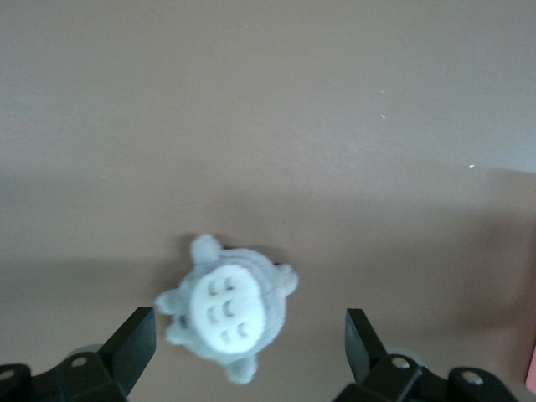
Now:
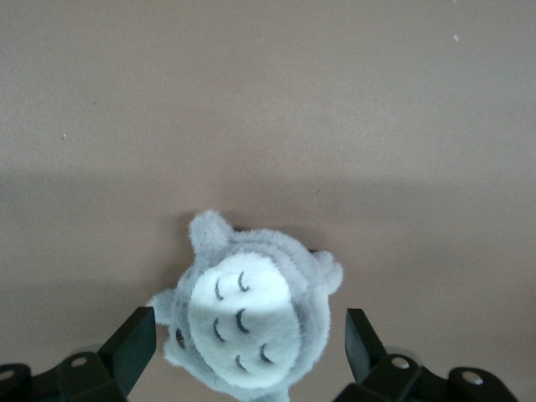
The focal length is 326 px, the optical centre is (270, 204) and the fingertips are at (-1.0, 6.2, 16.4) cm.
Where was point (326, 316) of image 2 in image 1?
[282, 308]
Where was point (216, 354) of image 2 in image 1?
[209, 331]
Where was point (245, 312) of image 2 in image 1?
[230, 303]
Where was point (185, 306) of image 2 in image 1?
[187, 300]
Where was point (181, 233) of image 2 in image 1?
[183, 248]
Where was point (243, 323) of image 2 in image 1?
[229, 310]
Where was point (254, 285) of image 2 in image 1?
[236, 285]
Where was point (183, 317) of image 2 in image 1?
[185, 308]
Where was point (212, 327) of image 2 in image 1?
[206, 313]
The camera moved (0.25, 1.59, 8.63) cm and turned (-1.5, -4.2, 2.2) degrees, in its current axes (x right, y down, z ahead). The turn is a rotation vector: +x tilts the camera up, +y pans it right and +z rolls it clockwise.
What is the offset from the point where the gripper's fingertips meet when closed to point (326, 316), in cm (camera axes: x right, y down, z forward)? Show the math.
Match in image 1: (282, 308)
Lens distortion: small
With the camera's turn undone = (282, 308) rotated by (1.5, 4.2, -2.2) degrees = (310, 298)
Disparity in y = 298 − 316 = -18 px
Pixels from centre = 298 − 204 = 94 px
Depth = (focal length × move down − pixels from centre × move ahead) / disparity = (326 × 1.59 − 94 × 8.63) / (-18) = (518.34 − 811.22) / (-18) = -292.88 / (-18) = 16.3 cm
Right of the camera = (x − centre x) × depth / focal length = (326 − 270) × 16.3 / 326 = 2.8 cm
Down from the camera = (y − centre y) × depth / focal length = (316 − 204) × 16.3 / 326 = 5.6 cm
Offset = (right, down, depth) − fingertips = (2.8, 5.6, 16.3) − (-1.0, 6.2, 16.4) = (3.8, -0.6, -0.1) cm
Between the fingers? maybe
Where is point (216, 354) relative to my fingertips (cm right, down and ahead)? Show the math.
Match in image 1: (209, 331)
Lens distortion: small
With the camera's turn undone = (209, 331) rotated by (1.5, 4.2, -2.2) degrees = (239, 322)
Disparity in y = 322 − 354 = -32 px
Pixels from centre = 322 − 204 = 118 px
Depth = (focal length × move down − pixels from centre × move ahead) / disparity = (326 × 1.59 − 118 × 8.63) / (-32) = (518.34 − 1018.34) / (-32) = -500 / (-32) = 15.6 cm
Right of the camera = (x − centre x) × depth / focal length = (216 − 270) × 15.6 / 326 = -2.6 cm
Down from the camera = (y − centre y) × depth / focal length = (354 − 204) × 15.6 / 326 = 7.2 cm
Offset = (right, down, depth) − fingertips = (-2.6, 7.2, 15.6) − (-1.0, 6.2, 16.4) = (-1.6, 1.0, -0.8) cm
Between the fingers? yes
